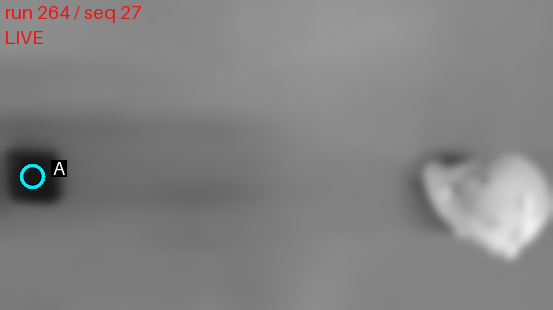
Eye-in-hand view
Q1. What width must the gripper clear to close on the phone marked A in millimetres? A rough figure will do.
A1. 76

